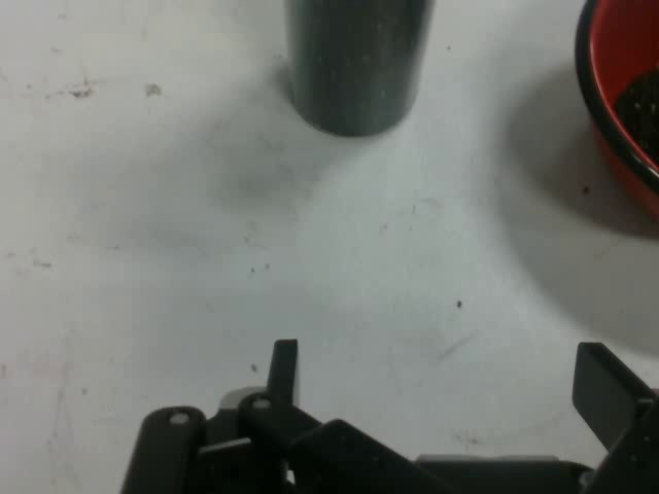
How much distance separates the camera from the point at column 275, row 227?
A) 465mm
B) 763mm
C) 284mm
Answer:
C)
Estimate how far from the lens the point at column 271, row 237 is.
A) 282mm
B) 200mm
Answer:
A)
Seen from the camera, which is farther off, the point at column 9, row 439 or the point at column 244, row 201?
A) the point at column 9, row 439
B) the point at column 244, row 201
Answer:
B)
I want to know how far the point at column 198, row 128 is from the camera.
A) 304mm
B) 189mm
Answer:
A)
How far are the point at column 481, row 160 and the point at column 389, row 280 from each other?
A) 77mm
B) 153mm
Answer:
A)
